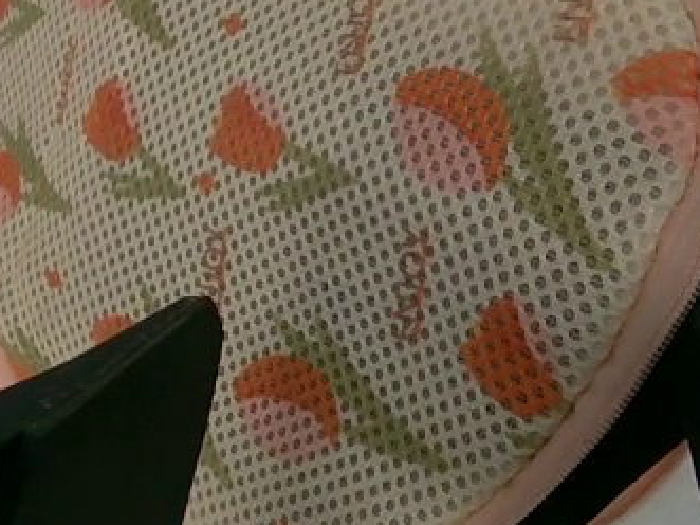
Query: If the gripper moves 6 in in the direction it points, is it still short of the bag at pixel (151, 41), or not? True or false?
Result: False.
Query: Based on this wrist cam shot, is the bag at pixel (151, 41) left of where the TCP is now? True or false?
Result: True.
